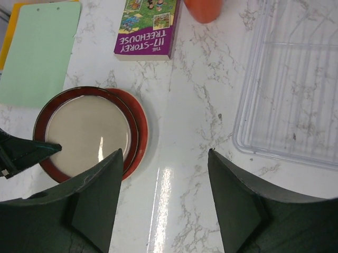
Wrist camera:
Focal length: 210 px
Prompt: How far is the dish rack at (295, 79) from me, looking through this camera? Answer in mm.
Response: 366 millimeters

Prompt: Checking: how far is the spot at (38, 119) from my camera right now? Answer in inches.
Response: 16.0 inches

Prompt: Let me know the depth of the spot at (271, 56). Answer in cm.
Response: 38.7 centimeters

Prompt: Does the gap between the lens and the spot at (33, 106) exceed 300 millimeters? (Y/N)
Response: Y

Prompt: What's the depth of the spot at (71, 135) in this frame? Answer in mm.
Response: 418 millimeters

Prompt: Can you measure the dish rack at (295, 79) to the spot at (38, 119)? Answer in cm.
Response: 49.4 centimeters

